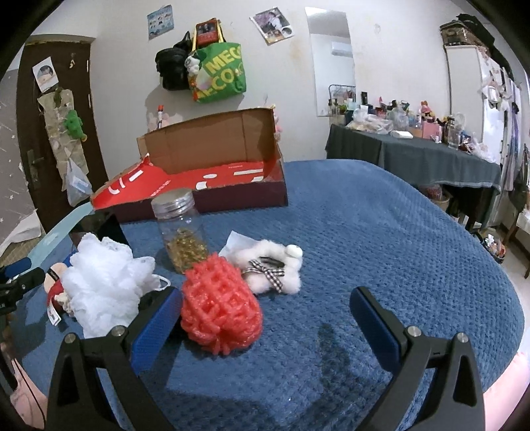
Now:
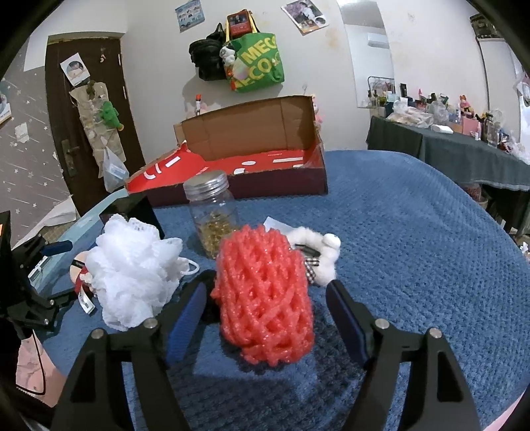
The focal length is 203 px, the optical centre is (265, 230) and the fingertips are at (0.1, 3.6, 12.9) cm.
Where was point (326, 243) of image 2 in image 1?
[289, 254]
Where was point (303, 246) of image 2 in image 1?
[267, 258]
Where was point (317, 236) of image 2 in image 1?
[280, 248]
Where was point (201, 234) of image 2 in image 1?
[170, 251]
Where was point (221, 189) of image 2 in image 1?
[187, 207]
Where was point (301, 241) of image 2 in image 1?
[266, 253]
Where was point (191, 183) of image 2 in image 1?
[159, 202]
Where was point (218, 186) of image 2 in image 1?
[185, 204]
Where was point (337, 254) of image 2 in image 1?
[300, 263]
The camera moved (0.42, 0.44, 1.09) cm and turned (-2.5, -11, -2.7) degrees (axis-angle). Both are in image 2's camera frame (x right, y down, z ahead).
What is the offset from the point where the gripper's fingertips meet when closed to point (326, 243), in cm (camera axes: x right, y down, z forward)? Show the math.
Match in image 1: (289, 254)
Lens distortion: small
Corrected for the turn = (289, 254) rotated by (2.5, 11, 2.7) degrees = (329, 248)
Disparity in y = 248 - 243 = 5 px, too small to triangulate
Depth by eye ≈ 15.9 cm
Right of the camera = (x - centre x) × depth / focal length = (326 - 265) × 15.9 / 203 = 4.8 cm
Down from the camera = (y - centre y) × depth / focal length = (243 - 230) × 15.9 / 203 = 1.0 cm
Offset = (right, down, depth) - fingertips = (4.8, 1.0, 15.9) - (0.1, 3.6, 12.9) = (4.7, -2.6, 3.0) cm
Would closing now pinch that exact spot? no
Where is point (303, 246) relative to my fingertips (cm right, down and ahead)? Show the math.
Match in image 1: (267, 258)
Lens distortion: small
Corrected for the turn = (267, 258) rotated by (2.5, 11, 2.7) degrees = (305, 250)
Disparity in y = 250 - 246 = 4 px, too small to triangulate
Depth by eye ≈ 16.1 cm
Right of the camera = (x - centre x) × depth / focal length = (303 - 265) × 16.1 / 203 = 3.0 cm
Down from the camera = (y - centre y) × depth / focal length = (246 - 230) × 16.1 / 203 = 1.3 cm
Offset = (right, down, depth) - fingertips = (3.0, 1.3, 16.1) - (0.1, 3.6, 12.9) = (2.9, -2.3, 3.2) cm
Would closing now pinch that exact spot? no
